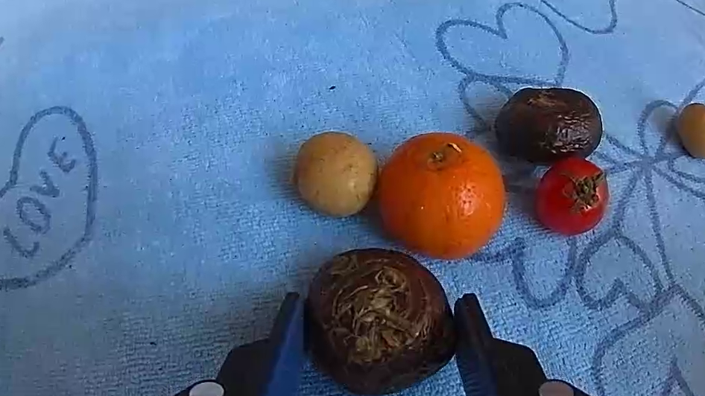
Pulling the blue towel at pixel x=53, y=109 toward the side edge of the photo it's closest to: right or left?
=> left
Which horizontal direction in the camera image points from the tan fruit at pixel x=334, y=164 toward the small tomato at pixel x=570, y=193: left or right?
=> right
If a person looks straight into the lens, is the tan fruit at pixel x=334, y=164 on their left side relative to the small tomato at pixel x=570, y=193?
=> no
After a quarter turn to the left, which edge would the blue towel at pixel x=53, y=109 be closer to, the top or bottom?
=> bottom
